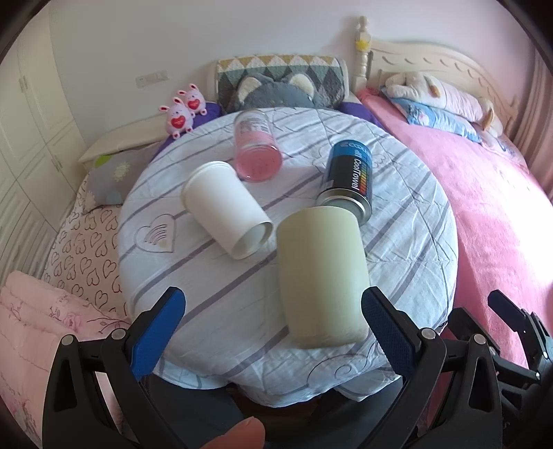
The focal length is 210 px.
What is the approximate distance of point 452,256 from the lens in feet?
0.678

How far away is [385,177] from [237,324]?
11.73 inches

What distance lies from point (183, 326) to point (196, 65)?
1.388 metres

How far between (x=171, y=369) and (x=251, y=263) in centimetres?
21.3

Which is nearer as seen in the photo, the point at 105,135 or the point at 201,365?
the point at 201,365

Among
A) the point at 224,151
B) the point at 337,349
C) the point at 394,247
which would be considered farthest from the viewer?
the point at 224,151

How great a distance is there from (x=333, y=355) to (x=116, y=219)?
1103 mm

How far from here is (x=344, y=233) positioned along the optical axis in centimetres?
16.0

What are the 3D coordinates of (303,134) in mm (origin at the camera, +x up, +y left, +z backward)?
(183, -63, -389)

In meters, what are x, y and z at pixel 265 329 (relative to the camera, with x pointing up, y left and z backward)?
(-0.092, 0.005, -0.178)

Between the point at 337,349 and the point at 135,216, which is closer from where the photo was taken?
the point at 337,349

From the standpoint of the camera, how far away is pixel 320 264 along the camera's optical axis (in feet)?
0.490

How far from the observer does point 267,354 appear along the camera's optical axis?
0.165m

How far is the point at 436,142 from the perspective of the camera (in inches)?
26.77

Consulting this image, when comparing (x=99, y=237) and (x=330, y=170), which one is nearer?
(x=330, y=170)

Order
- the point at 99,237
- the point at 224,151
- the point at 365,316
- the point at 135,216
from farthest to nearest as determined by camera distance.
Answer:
the point at 99,237, the point at 224,151, the point at 135,216, the point at 365,316

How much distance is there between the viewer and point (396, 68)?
85.2 cm

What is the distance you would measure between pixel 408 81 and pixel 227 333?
1377 millimetres

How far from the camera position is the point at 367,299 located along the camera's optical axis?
0.102 metres

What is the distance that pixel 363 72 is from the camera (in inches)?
36.22

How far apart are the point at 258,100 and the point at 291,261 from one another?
923mm

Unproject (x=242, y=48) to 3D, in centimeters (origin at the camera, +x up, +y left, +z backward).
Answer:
(102.5, 16.6, -89.4)

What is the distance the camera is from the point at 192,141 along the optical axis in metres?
0.396
